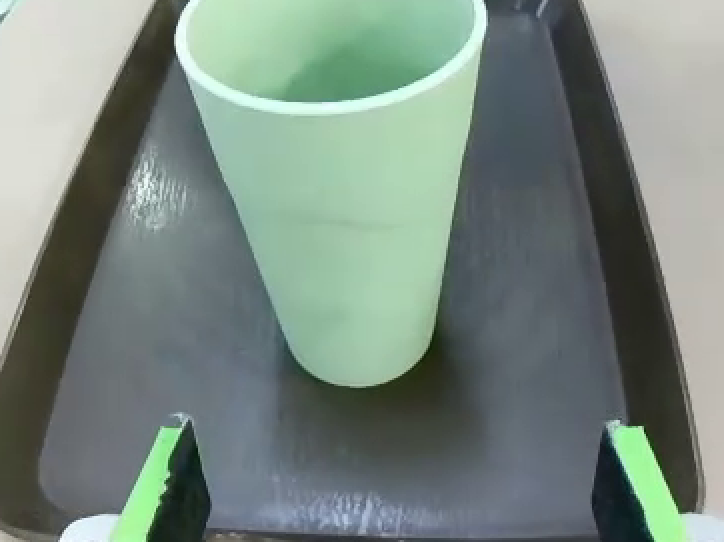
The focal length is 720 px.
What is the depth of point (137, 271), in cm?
34.5
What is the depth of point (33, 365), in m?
0.295
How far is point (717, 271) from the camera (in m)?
0.337
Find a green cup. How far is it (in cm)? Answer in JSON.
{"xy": [333, 167], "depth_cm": 18.2}
